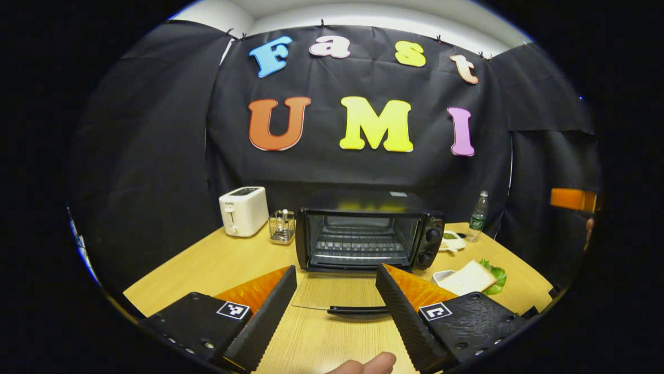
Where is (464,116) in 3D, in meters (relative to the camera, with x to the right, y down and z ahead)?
(0.650, -0.407, 0.655)

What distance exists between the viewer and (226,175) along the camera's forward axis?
80.5 centimetres

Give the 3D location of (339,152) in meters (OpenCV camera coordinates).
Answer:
(0.029, -0.168, 0.759)

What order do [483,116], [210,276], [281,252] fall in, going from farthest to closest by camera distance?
[483,116] → [281,252] → [210,276]

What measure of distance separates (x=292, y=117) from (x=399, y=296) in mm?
820

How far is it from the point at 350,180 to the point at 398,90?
55.9 cm

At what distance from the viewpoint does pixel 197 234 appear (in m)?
0.690

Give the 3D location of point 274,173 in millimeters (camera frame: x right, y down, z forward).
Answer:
(-255, -66, 772)

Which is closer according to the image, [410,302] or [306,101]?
[410,302]

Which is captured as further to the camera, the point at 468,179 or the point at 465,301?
the point at 468,179

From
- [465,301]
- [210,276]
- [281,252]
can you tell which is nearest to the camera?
[465,301]

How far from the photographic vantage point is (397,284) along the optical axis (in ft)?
0.329

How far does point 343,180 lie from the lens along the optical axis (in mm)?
764

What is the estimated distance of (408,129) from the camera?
0.734 metres

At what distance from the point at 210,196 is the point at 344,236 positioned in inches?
28.36

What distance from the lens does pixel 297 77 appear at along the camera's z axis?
717 mm

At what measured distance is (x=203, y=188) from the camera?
736 mm

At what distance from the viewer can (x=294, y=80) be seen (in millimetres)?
719

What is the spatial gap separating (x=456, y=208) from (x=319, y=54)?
1.127m

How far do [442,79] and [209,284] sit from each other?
1313 mm

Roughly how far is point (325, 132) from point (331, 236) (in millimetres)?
501

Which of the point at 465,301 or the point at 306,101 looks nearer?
the point at 465,301

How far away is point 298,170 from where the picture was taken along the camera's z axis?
0.768 m
